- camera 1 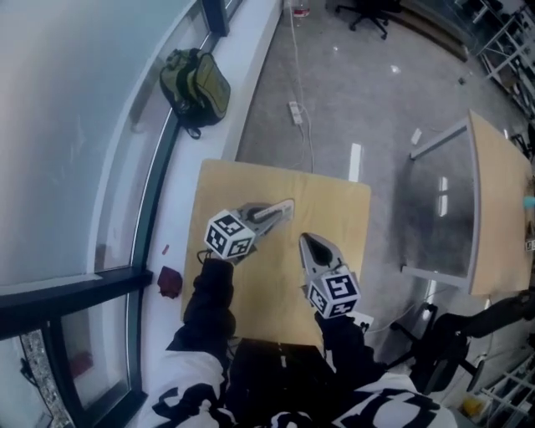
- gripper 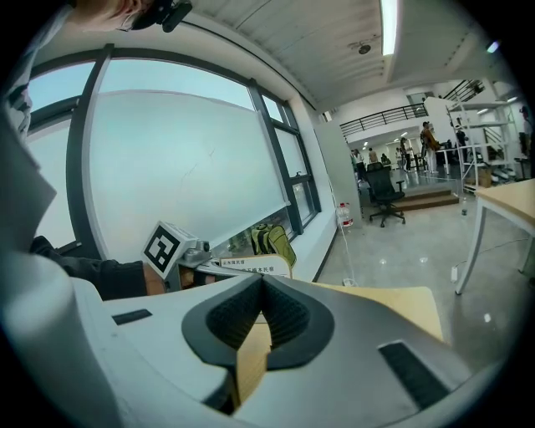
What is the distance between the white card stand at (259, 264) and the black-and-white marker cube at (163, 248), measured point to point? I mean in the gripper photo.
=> Approximately 0.15 m.
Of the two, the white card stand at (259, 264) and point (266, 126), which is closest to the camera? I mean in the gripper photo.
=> The white card stand at (259, 264).
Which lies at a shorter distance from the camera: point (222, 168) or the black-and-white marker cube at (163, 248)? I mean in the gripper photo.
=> The black-and-white marker cube at (163, 248).
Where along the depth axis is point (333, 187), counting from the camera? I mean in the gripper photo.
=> Approximately 1.92 m.
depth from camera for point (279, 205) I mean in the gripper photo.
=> Approximately 1.43 m.
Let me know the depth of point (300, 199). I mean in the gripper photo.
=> Approximately 1.95 m.
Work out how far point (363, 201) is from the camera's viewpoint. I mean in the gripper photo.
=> Approximately 2.79 m.
